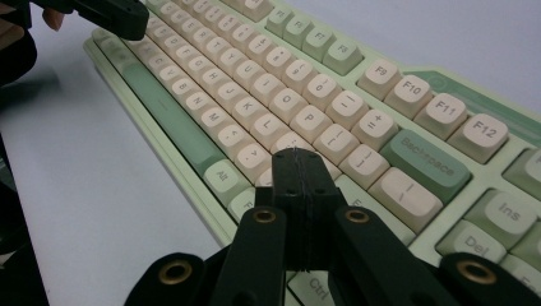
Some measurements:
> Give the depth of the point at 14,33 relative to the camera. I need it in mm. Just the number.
216
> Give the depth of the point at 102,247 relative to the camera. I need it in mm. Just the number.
166
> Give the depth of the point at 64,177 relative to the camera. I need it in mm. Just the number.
198
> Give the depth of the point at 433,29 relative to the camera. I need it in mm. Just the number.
214
